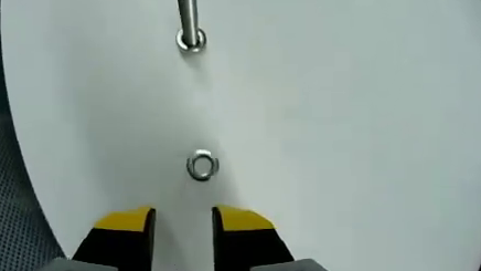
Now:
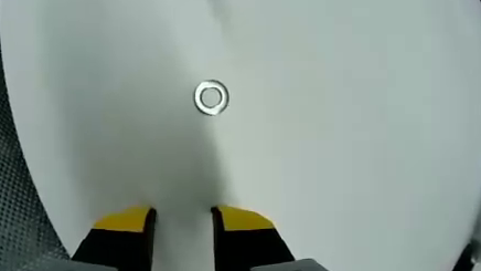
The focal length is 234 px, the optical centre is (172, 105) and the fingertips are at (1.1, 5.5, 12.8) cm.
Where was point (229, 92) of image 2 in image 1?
[219, 156]
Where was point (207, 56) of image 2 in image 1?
[196, 123]
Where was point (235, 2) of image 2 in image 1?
[216, 67]
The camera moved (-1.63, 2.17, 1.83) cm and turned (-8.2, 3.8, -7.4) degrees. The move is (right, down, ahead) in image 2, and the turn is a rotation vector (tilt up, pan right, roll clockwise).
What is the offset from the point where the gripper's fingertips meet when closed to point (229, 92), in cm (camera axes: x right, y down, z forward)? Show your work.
Match in image 1: (219, 156)
Lens distortion: small
Corrected for the turn = (219, 156) rotated by (8.2, -3.8, 7.4) degrees = (198, 126)
Parallax in y = 126 − 92 = 34 px
Pixels from centre = 126 − 105 = 21 px
Depth = (focal length × move down − pixels from centre × move ahead) ÷ parallax = (234 × 2.17 − 21 × 1.83) ÷ 34 = (507.78 − 38.43) ÷ 34 = 469.35 ÷ 34 = 13.8 cm
Right of the camera = (x − centre x) × depth ÷ focal length = (229 − 172) × 13.8 ÷ 234 = 3.4 cm
Down from the camera = (y − centre y) × depth ÷ focal length = (92 − 105) × 13.8 ÷ 234 = -0.8 cm
From the fingertips = (right, down, depth) − fingertips = (3.4, -0.8, 13.8) − (1.1, 5.5, 12.8) = (2.3, -6.3, 1.0) cm
Between the fingers? no
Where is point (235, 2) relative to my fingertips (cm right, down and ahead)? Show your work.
Match in image 1: (216, 67)
Lens distortion: too large to triangulate
Depth by eye ≈ 13.7 cm
Right of the camera ≈ 4.1 cm
Down from the camera ≈ -6.6 cm
From the fingertips = (right, down, depth) − fingertips = (4.1, -6.6, 13.7) − (1.1, 5.5, 12.8) = (3.0, -12.1, 0.9) cm
Between the fingers? no
